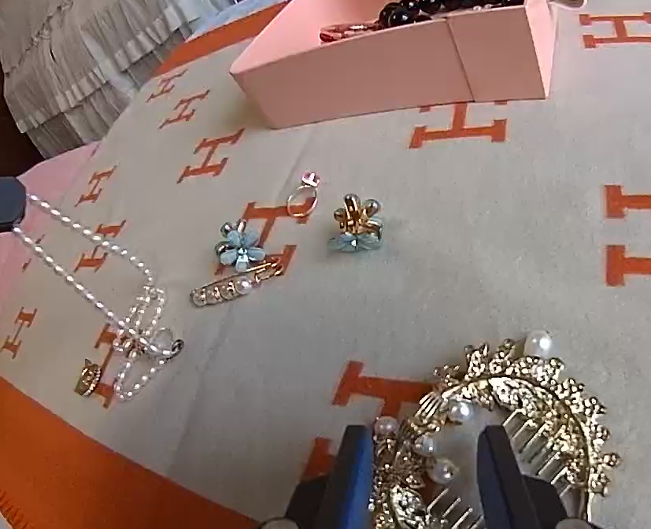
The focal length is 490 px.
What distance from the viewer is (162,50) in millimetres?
1341

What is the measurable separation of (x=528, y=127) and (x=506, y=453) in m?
0.149

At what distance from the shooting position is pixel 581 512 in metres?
0.099

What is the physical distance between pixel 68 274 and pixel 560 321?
34.4 cm

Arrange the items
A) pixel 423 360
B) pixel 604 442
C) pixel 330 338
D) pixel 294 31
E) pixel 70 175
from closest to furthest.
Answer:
pixel 604 442
pixel 423 360
pixel 330 338
pixel 294 31
pixel 70 175

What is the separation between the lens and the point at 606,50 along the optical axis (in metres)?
0.200

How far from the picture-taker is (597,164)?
16.2 cm

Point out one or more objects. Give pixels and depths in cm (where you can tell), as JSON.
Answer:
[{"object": "small ring", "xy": [302, 197]}, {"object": "gold-and-blue clip", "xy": [356, 229], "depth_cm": 18.6}, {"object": "pearl safety pin", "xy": [234, 288], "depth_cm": 21.6}, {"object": "gold pearl hair comb", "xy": [575, 417], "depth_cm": 11.3}, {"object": "pearl necklace", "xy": [144, 326]}, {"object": "blue flower brooch", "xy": [238, 246], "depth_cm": 22.0}]

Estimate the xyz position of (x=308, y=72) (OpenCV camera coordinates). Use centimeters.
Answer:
(-1.2, -10.2, 24.3)

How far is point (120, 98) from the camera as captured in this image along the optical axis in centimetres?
156.0

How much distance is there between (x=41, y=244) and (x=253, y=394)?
36.5 centimetres

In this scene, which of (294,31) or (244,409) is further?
(294,31)

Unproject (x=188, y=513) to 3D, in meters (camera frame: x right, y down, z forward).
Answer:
(-0.057, 0.092, 0.162)

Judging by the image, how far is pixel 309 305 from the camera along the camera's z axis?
7.48 inches

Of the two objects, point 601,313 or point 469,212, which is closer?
point 601,313

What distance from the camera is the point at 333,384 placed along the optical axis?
16.3 cm

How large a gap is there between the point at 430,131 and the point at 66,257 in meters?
0.307

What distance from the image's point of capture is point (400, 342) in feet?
0.525
